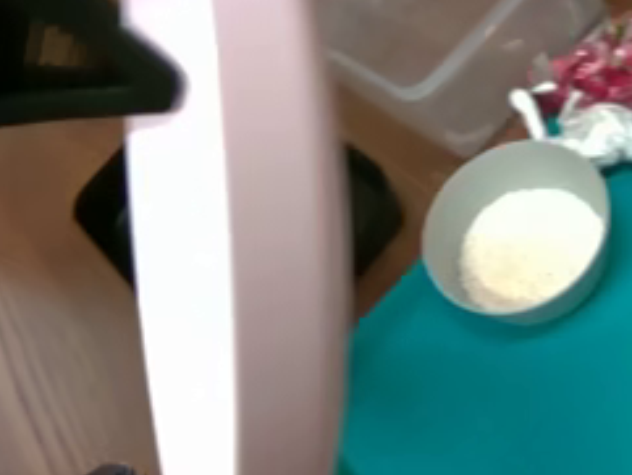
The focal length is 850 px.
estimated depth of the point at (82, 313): 75 centimetres
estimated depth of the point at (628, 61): 54 centimetres
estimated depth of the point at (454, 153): 61 centimetres
